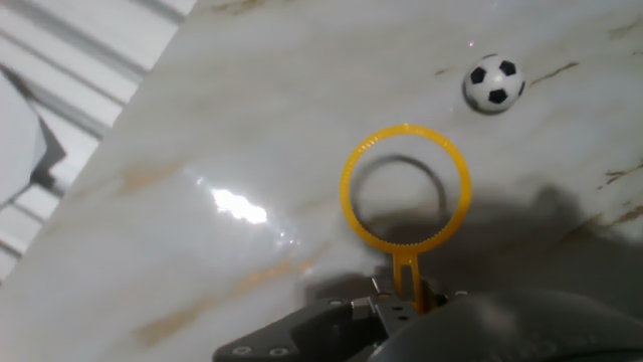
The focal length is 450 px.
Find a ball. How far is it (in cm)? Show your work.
Position in the image: (494, 79)
Opposite edges: (474, 65), (513, 104)
Size in the image = √((513 - 474)² + (104 - 65)²) = 55 px
Actual size ≈ 3.3 cm
Distance from the camera = focal length × actual size / size in the image = 450 × 3.3 / 55 = 27.0 cm
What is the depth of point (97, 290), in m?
0.279
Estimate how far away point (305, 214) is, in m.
0.292
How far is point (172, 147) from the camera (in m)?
0.291
